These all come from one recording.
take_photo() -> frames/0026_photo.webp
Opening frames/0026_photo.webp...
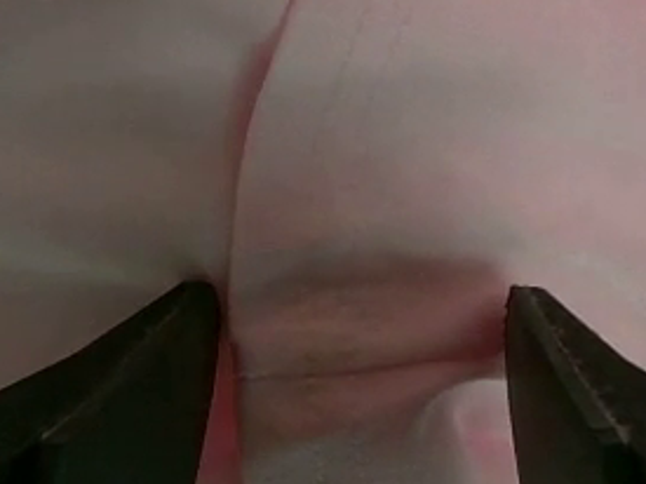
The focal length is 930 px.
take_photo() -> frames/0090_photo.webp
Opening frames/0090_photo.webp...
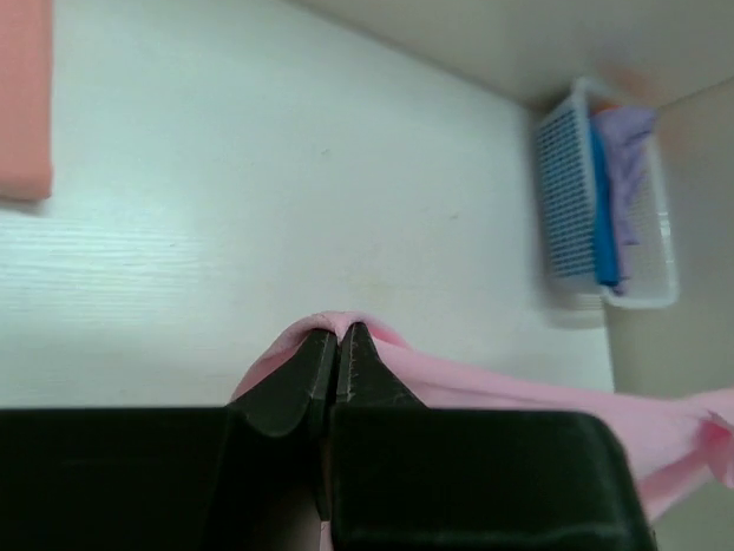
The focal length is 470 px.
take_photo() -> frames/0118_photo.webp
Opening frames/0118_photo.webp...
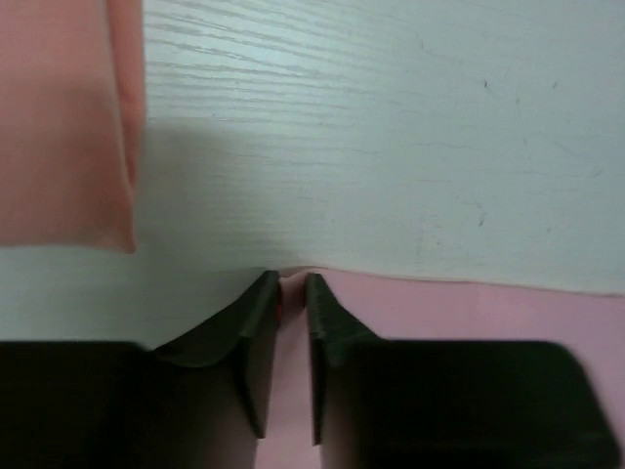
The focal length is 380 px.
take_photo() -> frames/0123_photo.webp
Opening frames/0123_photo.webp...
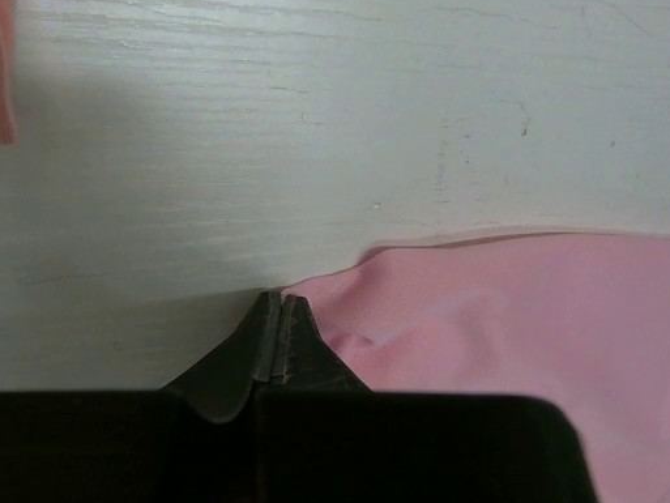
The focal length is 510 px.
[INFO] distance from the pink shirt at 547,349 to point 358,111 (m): 0.130
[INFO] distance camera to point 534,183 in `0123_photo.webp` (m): 0.179
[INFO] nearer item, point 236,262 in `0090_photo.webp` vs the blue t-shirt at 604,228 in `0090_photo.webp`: point 236,262 in `0090_photo.webp`
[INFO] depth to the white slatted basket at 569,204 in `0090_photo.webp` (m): 0.709
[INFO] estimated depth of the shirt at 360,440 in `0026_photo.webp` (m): 0.159
